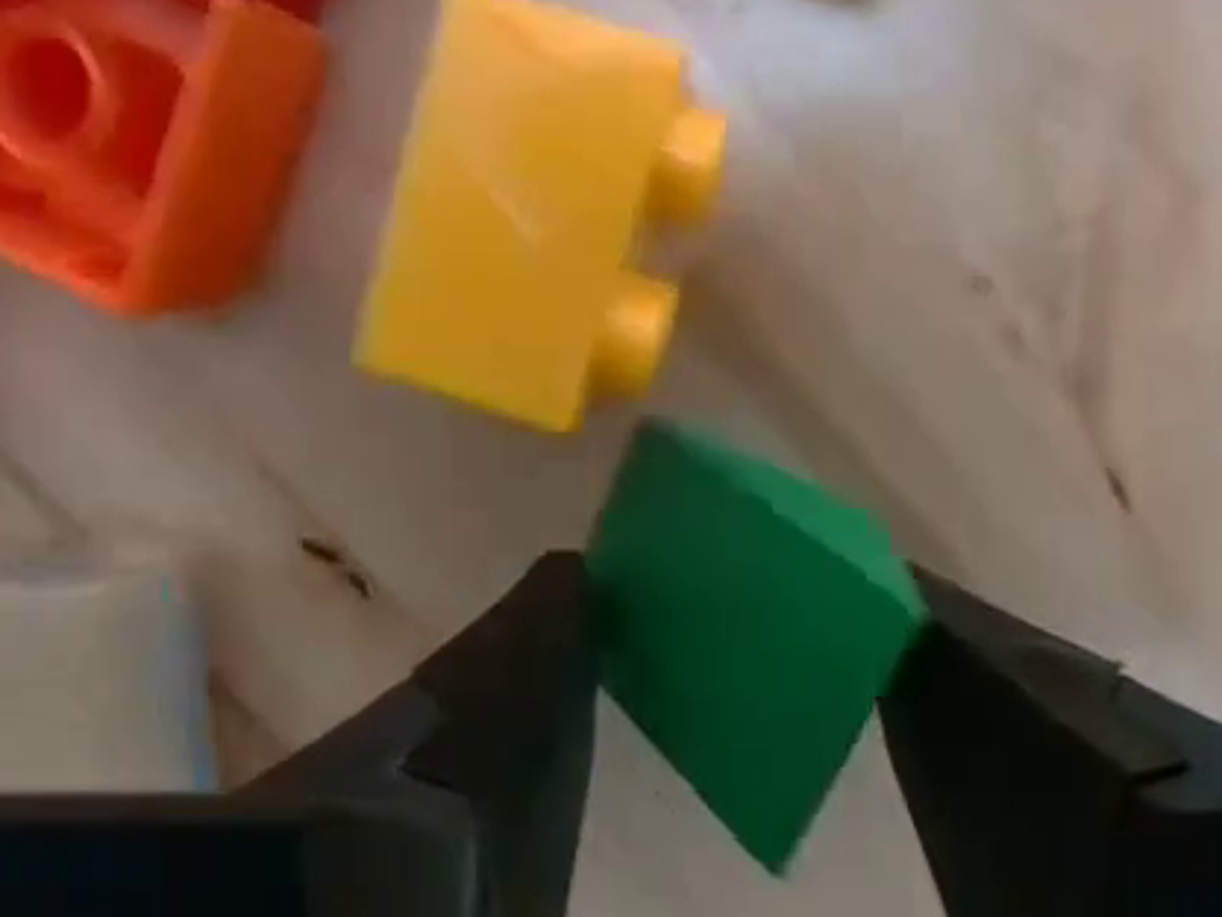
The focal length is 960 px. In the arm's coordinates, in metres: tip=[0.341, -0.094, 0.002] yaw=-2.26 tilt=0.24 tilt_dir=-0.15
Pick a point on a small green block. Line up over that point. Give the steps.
Small green block: at (741, 627)
Spot straight below the gripper: (741, 597)
Error right in the image ≈ 0.001 m
Error up in the image ≈ 0.002 m
Image right, in the arm's axes = (cos(yaw), sin(yaw)) = (cos(-2.26), sin(-2.26)) = (-0.636, -0.772)
Image up, in the arm's axes = (-sin(yaw), cos(yaw)) = (0.772, -0.636)
Move = error right × image right + error up × image up = 0.001 × (-0.636, -0.772) + 0.002 × (0.772, -0.636) = (0.001, -0.002) m
New position = tip + move = (0.341, -0.094) + (0.001, -0.002) = (0.342, -0.096) m
Distance to move = √(0.001² + (-0.002)²) = 0.002 m
Lined up before moving (within 0.02 m)? 0.002 < 0.02, so yes
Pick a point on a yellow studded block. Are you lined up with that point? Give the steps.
Yellow studded block: at (530, 207)
Spot straight below the gripper: (741, 597)
Error right in the image ≈ -0.017 m
Error up in the image ≈ 0.041 m
Image right, in the arm's axes = (cos(yaw), sin(yaw)) = (cos(-2.26), sin(-2.26)) = (-0.636, -0.772)
Image up, in the arm's axes = (-sin(yaw), cos(yaw)) = (0.772, -0.636)
Move = error right × image right + error up × image up = -0.017 × (-0.636, -0.772) + 0.041 × (0.772, -0.636) = (0.042, -0.013) m
New position = tip + move = (0.341, -0.094) + (0.042, -0.013) = (0.383, -0.107) m
Distance to move = √(0.042² + (-0.013)²) = 0.044 m
Lined up (within 0.02 m)? 0.044 ≥ 0.02, so no
